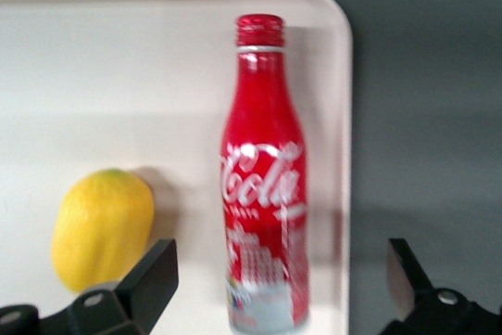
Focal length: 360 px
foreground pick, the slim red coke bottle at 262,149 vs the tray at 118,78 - The slim red coke bottle
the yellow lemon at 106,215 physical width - 5.5 centimeters
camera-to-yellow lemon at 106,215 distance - 21.0 centimeters
